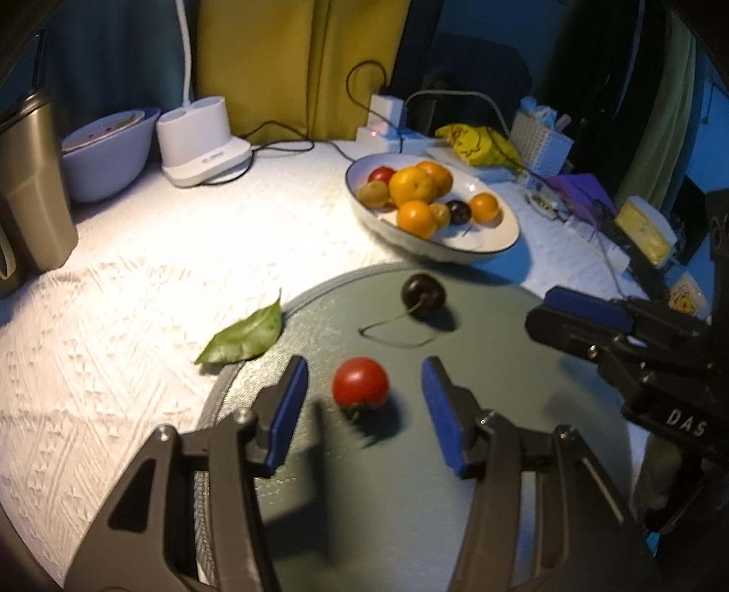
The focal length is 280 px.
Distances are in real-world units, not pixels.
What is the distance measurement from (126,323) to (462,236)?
28.2cm

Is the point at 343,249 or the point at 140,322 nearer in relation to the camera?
the point at 140,322

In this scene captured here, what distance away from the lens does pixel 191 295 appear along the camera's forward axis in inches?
6.30

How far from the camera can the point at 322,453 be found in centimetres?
11.6

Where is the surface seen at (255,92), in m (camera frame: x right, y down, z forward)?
(-0.138, -0.259, 0.270)

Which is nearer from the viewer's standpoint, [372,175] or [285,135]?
[372,175]

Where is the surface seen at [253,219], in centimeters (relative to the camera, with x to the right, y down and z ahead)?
(-9.4, -6.4, 22.2)

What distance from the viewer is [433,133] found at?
1.244ft

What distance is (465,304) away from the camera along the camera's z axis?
195 mm

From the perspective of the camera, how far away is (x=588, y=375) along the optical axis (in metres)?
0.169

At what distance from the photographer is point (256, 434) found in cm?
7.1

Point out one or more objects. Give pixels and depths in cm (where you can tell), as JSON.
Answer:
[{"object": "grey round mat", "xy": [524, 478]}, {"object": "red cherry tomato", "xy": [361, 383], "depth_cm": 11.8}, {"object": "green leaf", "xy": [244, 337], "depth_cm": 14.5}, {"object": "white plate", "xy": [501, 237], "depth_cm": 24.4}, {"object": "tabletop", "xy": [151, 283], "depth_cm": 15.7}]

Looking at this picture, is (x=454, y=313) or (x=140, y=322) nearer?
(x=140, y=322)

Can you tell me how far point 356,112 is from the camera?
34.6 centimetres

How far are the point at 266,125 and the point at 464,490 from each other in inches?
17.36

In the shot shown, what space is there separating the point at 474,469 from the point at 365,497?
70 mm

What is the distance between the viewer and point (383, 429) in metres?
0.129

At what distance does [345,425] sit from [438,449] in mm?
50
